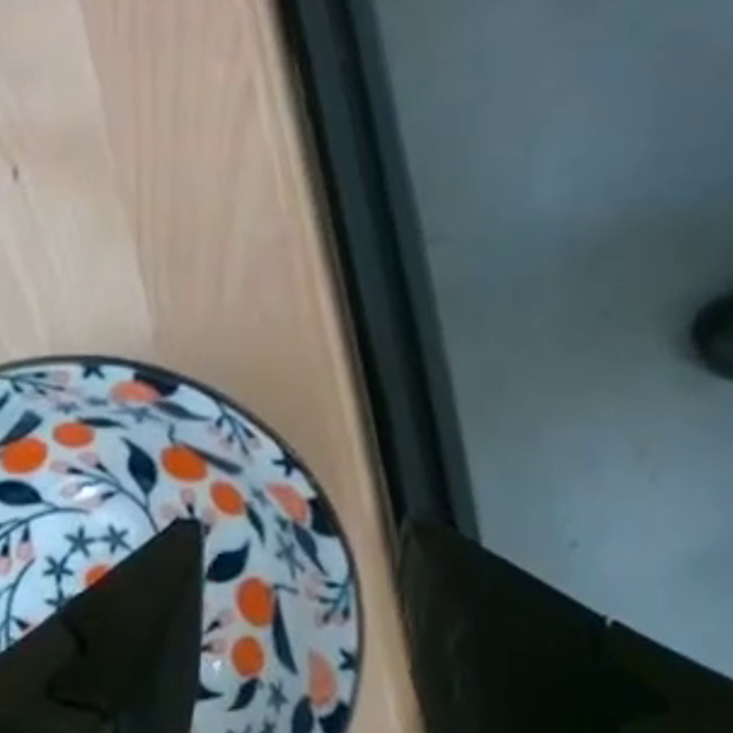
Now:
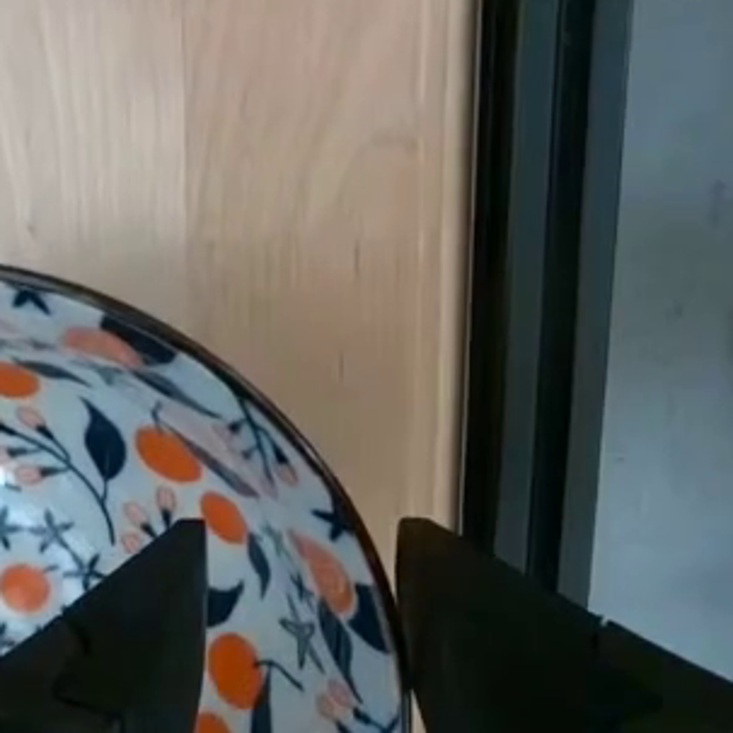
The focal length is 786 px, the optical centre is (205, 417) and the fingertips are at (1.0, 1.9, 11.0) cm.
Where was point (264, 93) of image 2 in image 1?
[183, 230]
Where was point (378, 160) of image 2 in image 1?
[265, 256]
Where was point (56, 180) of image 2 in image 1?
[61, 307]
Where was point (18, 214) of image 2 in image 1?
[38, 334]
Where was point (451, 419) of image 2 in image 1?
[357, 413]
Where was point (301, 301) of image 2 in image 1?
[235, 355]
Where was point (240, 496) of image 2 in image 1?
[233, 476]
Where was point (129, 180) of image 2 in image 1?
[108, 299]
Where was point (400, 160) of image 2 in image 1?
[279, 253]
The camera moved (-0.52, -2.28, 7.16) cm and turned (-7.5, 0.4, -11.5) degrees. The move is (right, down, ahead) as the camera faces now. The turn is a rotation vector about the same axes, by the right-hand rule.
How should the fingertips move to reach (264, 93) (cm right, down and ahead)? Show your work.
Same point in image 1: (183, 230)
Lens distortion: small
Without the rotation = (183, 230) rotated by (7.5, -0.4, 11.5) degrees = (226, 117)
Parallax in x = 226 - 264 = -38 px
Pixels from centre = 226 - 205 = 21 px
Depth = (focal length * move right - pixels from centre * move ahead) / parallax = (786 * (-0.52) - 21 * 7.16) / (-38) = (-408.72 - 150.36) / (-38) = -559.08 / (-38) = 14.7 cm
Right of the camera = (x - centre x) * depth / focal length = (264 - 205) * 14.7 / 786 = 1.1 cm
Down from the camera = (y - centre y) * depth / focal length = (93 - 417) * 14.7 / 786 = -6.1 cm
Offset = (right, down, depth) - fingertips = (1.1, -6.1, 14.7) - (1.0, 1.9, 11.0) = (0.1, -8.0, 3.7) cm
Between the fingers? no
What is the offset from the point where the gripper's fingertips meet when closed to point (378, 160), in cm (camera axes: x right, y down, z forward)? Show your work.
Same point in image 1: (265, 256)
Lens distortion: small
Without the rotation = (265, 256) rotated by (7.5, -0.4, 11.5) degrees = (304, 162)
Parallax in x = 304 - 378 = -74 px
Pixels from centre = 304 - 205 = 99 px
Depth = (focal length * move right - pixels from centre * move ahead) / parallax = (786 * (-0.52) - 99 * 7.16) / (-74) = (-408.72 - 708.84) / (-74) = -1117.56 / (-74) = 15.1 cm
Right of the camera = (x - centre x) * depth / focal length = (378 - 205) * 15.1 / 786 = 3.3 cm
Down from the camera = (y - centre y) * depth / focal length = (160 - 417) * 15.1 / 786 = -4.9 cm
Offset = (right, down, depth) - fingertips = (3.3, -4.9, 15.1) - (1.0, 1.9, 11.0) = (2.3, -6.8, 4.1) cm
Between the fingers? no
